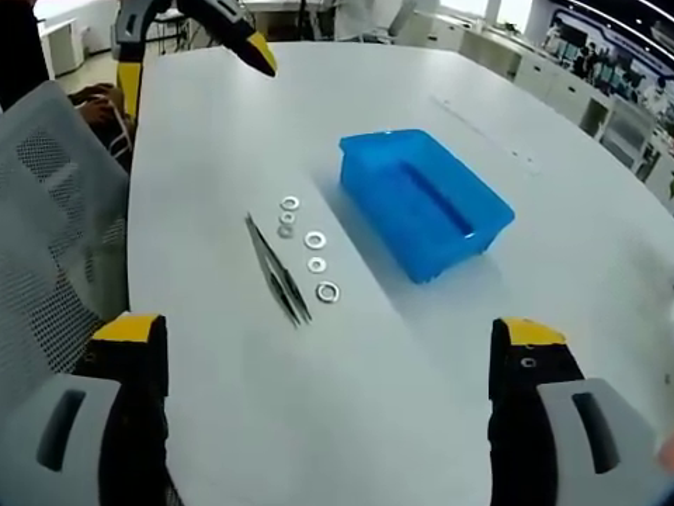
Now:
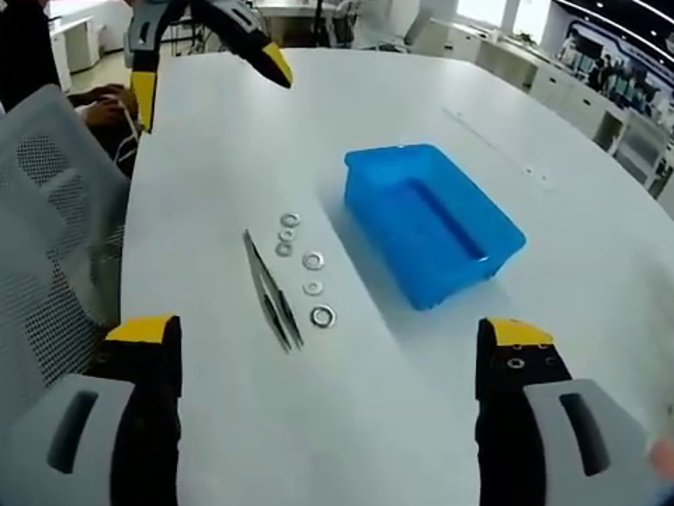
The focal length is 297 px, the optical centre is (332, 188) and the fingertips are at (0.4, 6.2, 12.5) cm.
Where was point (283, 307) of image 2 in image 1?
[289, 285]
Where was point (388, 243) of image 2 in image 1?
[385, 223]
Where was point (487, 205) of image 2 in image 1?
[477, 184]
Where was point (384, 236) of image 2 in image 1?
[380, 217]
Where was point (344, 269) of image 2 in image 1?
[345, 247]
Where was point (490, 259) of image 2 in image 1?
[482, 234]
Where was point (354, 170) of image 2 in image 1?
[349, 155]
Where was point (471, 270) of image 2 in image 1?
[464, 245]
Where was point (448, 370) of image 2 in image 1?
[449, 340]
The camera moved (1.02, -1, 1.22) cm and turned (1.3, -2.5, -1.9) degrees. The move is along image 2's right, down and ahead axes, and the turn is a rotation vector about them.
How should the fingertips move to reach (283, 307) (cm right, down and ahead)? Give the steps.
In image 1: (289, 285)
Lens distortion: too large to triangulate
Depth by eye ~ 22.0 cm
Right of the camera ~ -4.0 cm
Down from the camera ~ 9.5 cm
Offset = (right, down, depth) - fingertips = (-4.0, 9.5, 22.0) - (0.4, 6.2, 12.5) = (-4.4, 3.3, 9.5) cm
Between the fingers? no
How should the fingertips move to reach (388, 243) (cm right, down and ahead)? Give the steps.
In image 1: (385, 223)
Lens distortion: too large to triangulate
Depth by eye ~ 25.9 cm
Right of the camera ~ 5.0 cm
Down from the camera ~ 5.0 cm
Offset = (right, down, depth) - fingertips = (5.0, 5.0, 25.9) - (0.4, 6.2, 12.5) = (4.6, -1.2, 13.4) cm
Between the fingers? no
